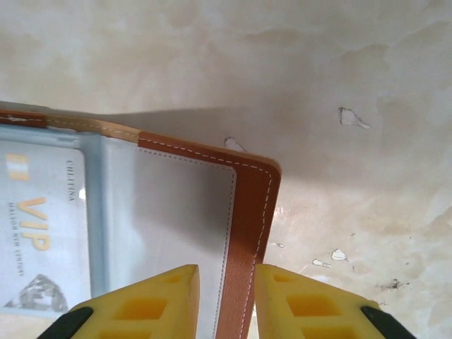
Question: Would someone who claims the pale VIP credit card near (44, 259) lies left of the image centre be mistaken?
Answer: No.

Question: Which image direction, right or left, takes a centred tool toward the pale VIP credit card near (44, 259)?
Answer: Left.

